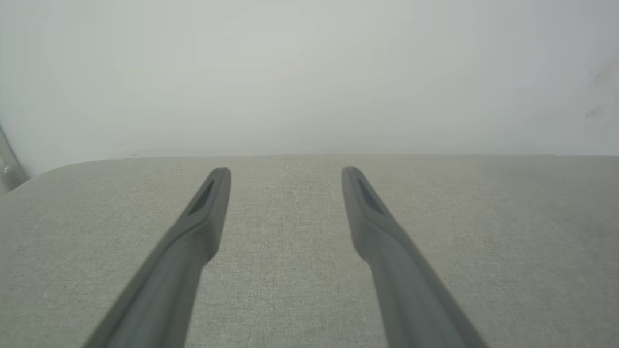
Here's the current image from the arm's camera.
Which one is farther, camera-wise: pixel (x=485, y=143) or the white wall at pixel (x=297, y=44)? pixel (x=485, y=143)
